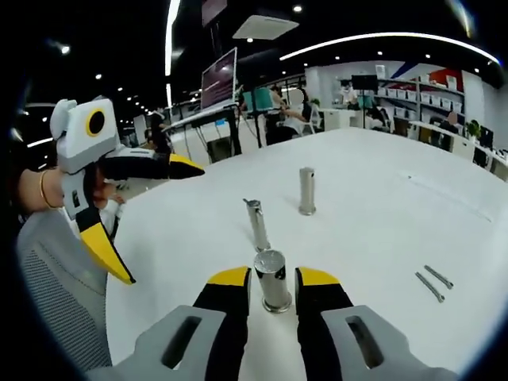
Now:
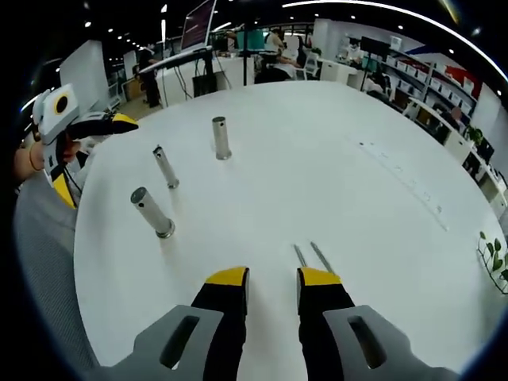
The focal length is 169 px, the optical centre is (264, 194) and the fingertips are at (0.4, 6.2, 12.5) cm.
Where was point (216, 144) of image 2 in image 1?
[301, 197]
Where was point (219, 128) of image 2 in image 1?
[308, 179]
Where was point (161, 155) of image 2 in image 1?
[259, 210]
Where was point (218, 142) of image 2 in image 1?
[305, 195]
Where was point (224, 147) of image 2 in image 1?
[310, 200]
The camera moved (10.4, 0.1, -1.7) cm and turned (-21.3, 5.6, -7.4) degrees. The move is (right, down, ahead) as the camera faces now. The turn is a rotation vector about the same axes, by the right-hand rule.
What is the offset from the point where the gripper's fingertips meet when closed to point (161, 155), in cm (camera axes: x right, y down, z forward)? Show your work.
In image 1: (259, 210)
Lens distortion: too large to triangulate
Depth by eye ~ 17.2 cm
Right of the camera ~ -12.4 cm
Down from the camera ~ -4.6 cm
From the fingertips = (right, down, depth) - fingertips = (-12.4, -4.6, 17.2) - (0.4, 6.2, 12.5) = (-12.8, -10.8, 4.7) cm
Between the fingers? no
